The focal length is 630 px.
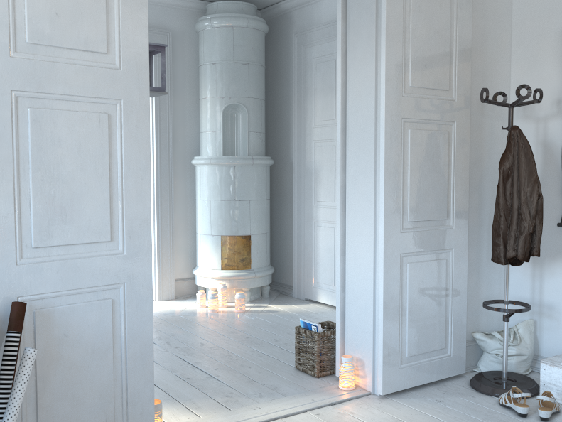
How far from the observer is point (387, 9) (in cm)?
321

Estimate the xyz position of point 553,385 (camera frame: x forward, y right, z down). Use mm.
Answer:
(3289, 1429, 916)

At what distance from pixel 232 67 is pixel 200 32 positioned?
19.6 inches

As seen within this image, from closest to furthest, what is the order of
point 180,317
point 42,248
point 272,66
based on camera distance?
1. point 42,248
2. point 180,317
3. point 272,66

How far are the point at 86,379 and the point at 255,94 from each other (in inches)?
149

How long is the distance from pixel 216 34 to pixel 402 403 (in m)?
3.72

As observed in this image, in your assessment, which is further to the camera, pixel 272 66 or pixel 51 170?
pixel 272 66

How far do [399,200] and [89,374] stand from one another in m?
1.77

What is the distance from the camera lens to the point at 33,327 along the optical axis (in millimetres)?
2267

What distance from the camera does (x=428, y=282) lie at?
3.48 metres

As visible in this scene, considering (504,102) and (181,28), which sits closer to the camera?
(504,102)

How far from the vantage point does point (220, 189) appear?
5666 millimetres

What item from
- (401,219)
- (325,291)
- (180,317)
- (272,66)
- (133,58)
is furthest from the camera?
(272,66)

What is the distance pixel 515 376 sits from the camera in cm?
356

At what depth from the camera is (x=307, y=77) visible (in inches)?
227

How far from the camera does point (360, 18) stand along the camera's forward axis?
11.1 ft

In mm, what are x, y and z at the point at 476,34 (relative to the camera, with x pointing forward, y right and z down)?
(3722, 1157, -1045)

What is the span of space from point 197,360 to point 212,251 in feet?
5.92

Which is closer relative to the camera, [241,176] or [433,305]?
[433,305]

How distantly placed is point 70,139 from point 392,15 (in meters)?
1.78

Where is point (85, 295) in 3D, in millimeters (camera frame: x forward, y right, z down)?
(2398, -742, 322)

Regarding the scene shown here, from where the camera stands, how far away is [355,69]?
343 cm

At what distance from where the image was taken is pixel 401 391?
3.45 m
